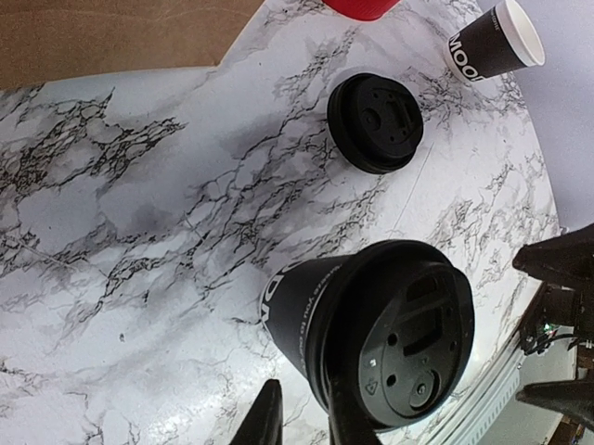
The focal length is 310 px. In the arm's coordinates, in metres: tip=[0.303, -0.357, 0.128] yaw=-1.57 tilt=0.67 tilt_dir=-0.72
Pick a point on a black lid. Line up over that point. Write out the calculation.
Black lid: at (374, 115)
Going straight down, the gripper lands at: (223, 318)
Offset right in the image ≈ 0.113 m
Offset up in the image ≈ 0.151 m
Image right, in the arm's axes = (cos(yaw), sin(yaw)) = (cos(-1.57), sin(-1.57)) = (0.001, -1.000)
Image up, in the arm's axes = (-sin(yaw), cos(yaw)) = (1.000, 0.001)
Move = offset right · image right + offset up · image up = 0.113 · (0.001, -1.000) + 0.151 · (1.000, 0.001) = (0.151, -0.113) m
Goal = tip + move = (0.303, -0.357) + (0.151, -0.113) = (0.454, -0.470) m
Distance to move = √(0.151² + (-0.113)²) = 0.189 m
Lined up before the move (within 0.02 m)? 0.189 ≥ 0.02, so no
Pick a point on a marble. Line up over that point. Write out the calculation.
Marble: at (160, 190)
Going straight down, the gripper lands at: (223, 318)
Offset right in the image ≈ -0.042 m
Offset up in the image ≈ 0.084 m
Image right, in the arm's axes = (cos(yaw), sin(yaw)) = (cos(-1.57), sin(-1.57)) = (0.001, -1.000)
Image up, in the arm's axes = (-sin(yaw), cos(yaw)) = (1.000, 0.001)
Move = offset right · image right + offset up · image up = -0.042 · (0.001, -1.000) + 0.084 · (1.000, 0.001) = (0.084, 0.042) m
Goal = tip + move = (0.303, -0.357) + (0.084, 0.042) = (0.387, -0.315) m
Distance to move = √(0.084² + 0.042²) = 0.094 m
Lined up before the move (within 0.02 m)? 0.094 ≥ 0.02, so no
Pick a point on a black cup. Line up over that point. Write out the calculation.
Black cup: at (380, 317)
Going straight down, the gripper lands at: (223, 318)
Offset right in the image ≈ 0.026 m
Offset up in the image ≈ 0.023 m
Image right, in the arm's axes = (cos(yaw), sin(yaw)) = (cos(-1.57), sin(-1.57)) = (0.001, -1.000)
Image up, in the arm's axes = (-sin(yaw), cos(yaw)) = (1.000, 0.001)
Move = offset right · image right + offset up · image up = 0.026 · (0.001, -1.000) + 0.023 · (1.000, 0.001) = (0.023, -0.026) m
Goal = tip + move = (0.303, -0.357) + (0.023, -0.026) = (0.326, -0.383) m
Distance to move = √(0.023² + (-0.026)²) = 0.035 m
Lined up before the move (within 0.02 m)? 0.035 ≥ 0.02, so no
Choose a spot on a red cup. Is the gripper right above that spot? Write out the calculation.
Red cup: at (374, 11)
Going straight down, the gripper lands at: (223, 318)
Offset right in the image ≈ 0.132 m
Offset up in the image ≈ 0.277 m
Image right, in the arm's axes = (cos(yaw), sin(yaw)) = (cos(-1.57), sin(-1.57)) = (0.001, -1.000)
Image up, in the arm's axes = (-sin(yaw), cos(yaw)) = (1.000, 0.001)
Move = offset right · image right + offset up · image up = 0.132 · (0.001, -1.000) + 0.277 · (1.000, 0.001) = (0.277, -0.132) m
Goal = tip + move = (0.303, -0.357) + (0.277, -0.132) = (0.580, -0.489) m
Distance to move = √(0.277² + (-0.132)²) = 0.307 m
Lined up (within 0.02 m)? 0.307 ≥ 0.02, so no
